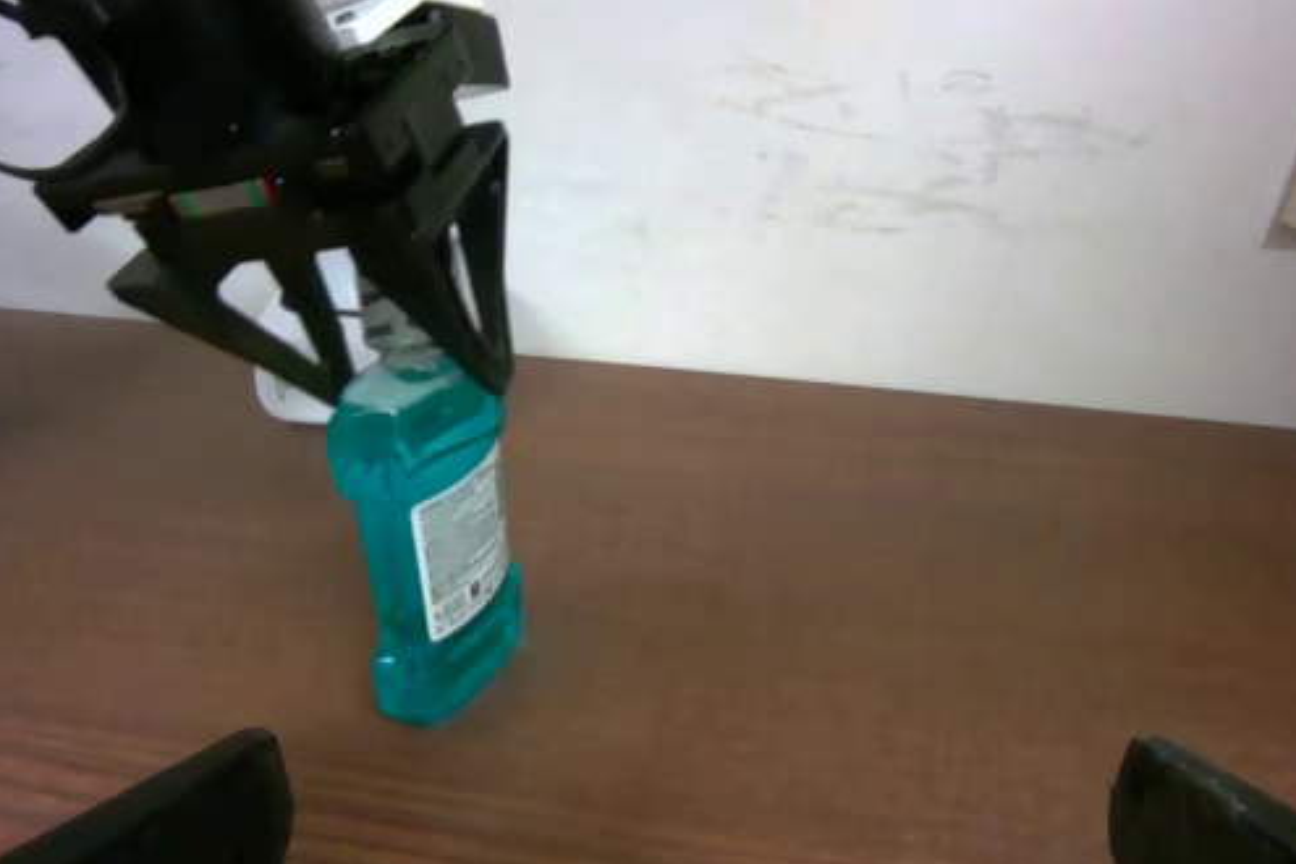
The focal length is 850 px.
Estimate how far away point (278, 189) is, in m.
0.204
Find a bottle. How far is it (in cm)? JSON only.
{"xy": [417, 417], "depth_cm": 26.0}
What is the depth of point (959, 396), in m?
0.623
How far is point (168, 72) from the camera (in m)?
0.193
